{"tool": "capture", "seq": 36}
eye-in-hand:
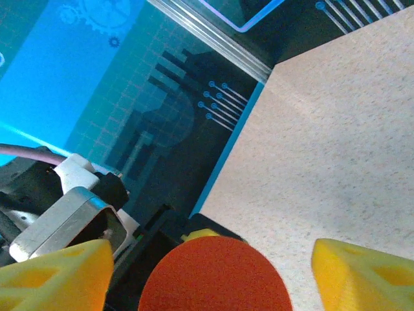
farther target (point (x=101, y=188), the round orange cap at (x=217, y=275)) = point (x=101, y=188)
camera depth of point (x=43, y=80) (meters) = 0.64
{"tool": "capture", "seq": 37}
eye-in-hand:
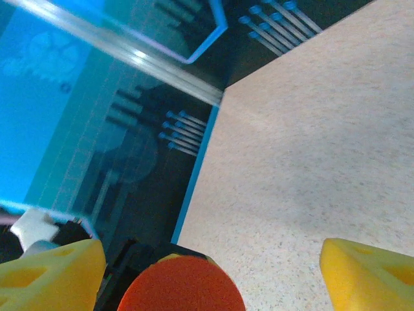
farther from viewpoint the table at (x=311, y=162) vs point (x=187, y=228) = point (x=187, y=228)
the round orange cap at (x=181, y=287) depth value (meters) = 0.10
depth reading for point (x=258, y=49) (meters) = 0.60
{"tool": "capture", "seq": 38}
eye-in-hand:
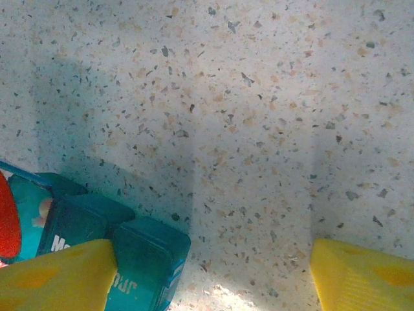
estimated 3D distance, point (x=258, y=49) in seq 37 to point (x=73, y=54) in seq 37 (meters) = 0.51
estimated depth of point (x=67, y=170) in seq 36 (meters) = 0.15
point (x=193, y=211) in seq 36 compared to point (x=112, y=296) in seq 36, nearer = point (x=112, y=296) in seq 36
